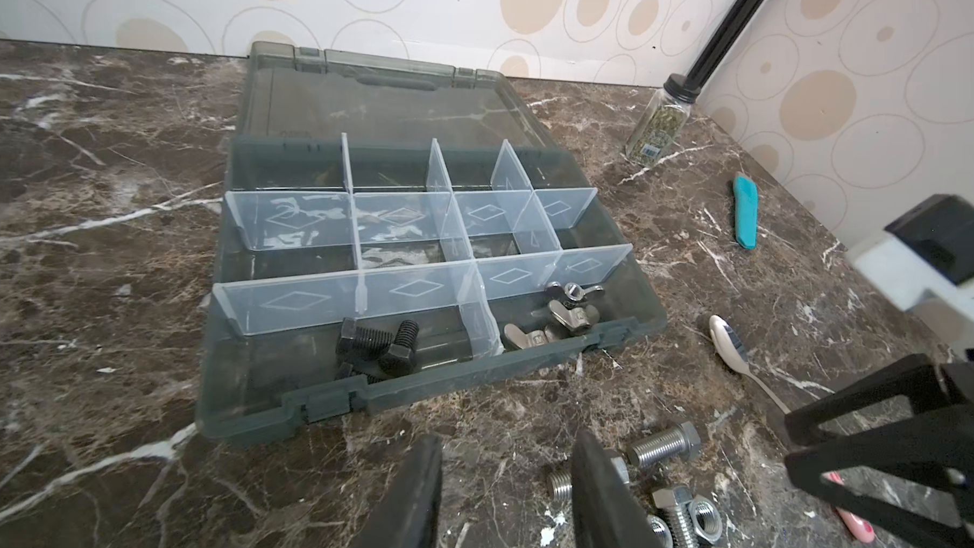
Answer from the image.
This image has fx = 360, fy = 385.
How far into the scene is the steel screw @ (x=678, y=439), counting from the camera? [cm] The camera is 26 centimeters from the steel screw @ (x=678, y=439).
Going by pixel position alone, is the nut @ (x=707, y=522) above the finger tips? No.
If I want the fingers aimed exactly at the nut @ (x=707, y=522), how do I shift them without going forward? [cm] Approximately 14 centimeters right and 18 centimeters down.
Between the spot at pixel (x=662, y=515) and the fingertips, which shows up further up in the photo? The fingertips are further up in the photo.
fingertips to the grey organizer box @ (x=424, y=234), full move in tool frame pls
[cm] Measured from the fingertips in the tool frame, the grey organizer box @ (x=424, y=234) lies 6 centimeters left, 4 centimeters down and 22 centimeters forward.
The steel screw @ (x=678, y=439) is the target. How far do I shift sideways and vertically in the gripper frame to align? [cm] Aligning the claw with the steel screw @ (x=678, y=439) in the gripper frame takes 13 centimeters right and 14 centimeters down.
